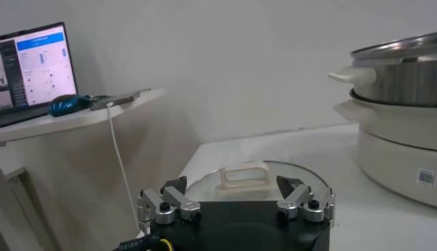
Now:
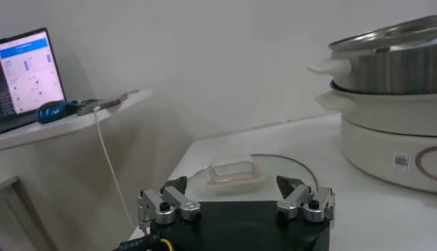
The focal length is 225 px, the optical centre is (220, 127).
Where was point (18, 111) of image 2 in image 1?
[30, 103]
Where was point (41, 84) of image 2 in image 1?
[55, 78]
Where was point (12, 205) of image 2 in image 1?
[18, 196]
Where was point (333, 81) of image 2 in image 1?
[353, 90]
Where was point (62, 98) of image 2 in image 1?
[74, 92]
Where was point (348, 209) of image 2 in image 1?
[365, 224]
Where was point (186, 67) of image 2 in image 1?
[199, 69]
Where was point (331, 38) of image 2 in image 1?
[349, 46]
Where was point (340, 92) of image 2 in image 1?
[361, 101]
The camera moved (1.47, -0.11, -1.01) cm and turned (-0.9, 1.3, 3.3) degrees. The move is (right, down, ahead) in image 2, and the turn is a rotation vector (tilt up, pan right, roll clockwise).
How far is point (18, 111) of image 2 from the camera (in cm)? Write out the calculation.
Match in image 1: (30, 103)
Lens distortion: small
Corrected for the turn = (30, 103) rotated by (0.9, -1.3, -3.3) degrees = (20, 110)
Disparity in x = 20 − 18 = 2 px, too small to triangulate
Depth ≈ 69.7 cm
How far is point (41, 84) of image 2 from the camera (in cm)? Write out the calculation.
Match in image 1: (55, 78)
Lens distortion: small
Corrected for the turn = (55, 78) rotated by (0.9, -1.3, -3.3) degrees = (44, 83)
Disparity in x = 44 − 41 = 3 px, too small to triangulate
Depth ≈ 68.2 cm
